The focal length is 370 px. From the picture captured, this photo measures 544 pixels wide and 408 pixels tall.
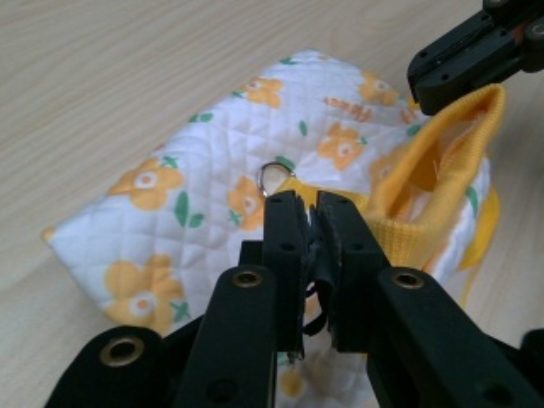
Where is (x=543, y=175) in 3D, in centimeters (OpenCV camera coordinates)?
(18.5, -1.9, 24.8)

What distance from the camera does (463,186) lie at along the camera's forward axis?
10.9cm

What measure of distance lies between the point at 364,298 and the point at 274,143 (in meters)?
0.126

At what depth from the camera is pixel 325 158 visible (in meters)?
0.202

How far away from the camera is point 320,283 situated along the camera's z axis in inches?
3.28

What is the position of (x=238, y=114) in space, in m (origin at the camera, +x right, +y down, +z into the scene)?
(-0.017, -0.045, 0.185)

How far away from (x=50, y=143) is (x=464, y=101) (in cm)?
20.3

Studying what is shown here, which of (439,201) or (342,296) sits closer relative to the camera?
(342,296)

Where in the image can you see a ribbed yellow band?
(432, 182)

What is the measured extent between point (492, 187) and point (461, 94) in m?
0.104

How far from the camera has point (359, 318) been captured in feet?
0.255

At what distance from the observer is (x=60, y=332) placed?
0.151 metres

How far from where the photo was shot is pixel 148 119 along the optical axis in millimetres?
220

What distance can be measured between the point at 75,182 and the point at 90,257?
7.3cm

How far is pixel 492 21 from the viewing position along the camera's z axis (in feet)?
0.516

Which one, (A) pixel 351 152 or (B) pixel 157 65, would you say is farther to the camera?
(B) pixel 157 65

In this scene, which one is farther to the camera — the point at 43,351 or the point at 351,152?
the point at 351,152

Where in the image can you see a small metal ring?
(274, 174)

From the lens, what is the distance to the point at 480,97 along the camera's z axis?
136mm
